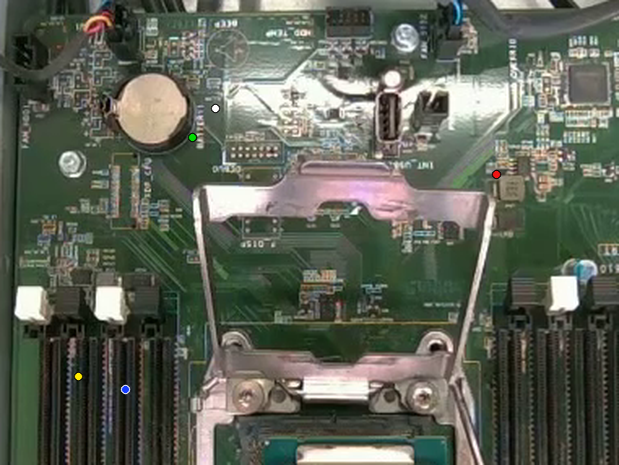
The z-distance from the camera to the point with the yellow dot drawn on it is 175 millimeters.
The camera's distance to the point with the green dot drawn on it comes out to 185 millimeters.
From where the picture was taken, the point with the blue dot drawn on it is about 174 millimeters away.
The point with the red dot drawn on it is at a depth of 181 millimeters.
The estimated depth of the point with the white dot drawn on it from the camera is 186 millimeters.
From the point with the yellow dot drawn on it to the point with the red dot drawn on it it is 128 millimeters.
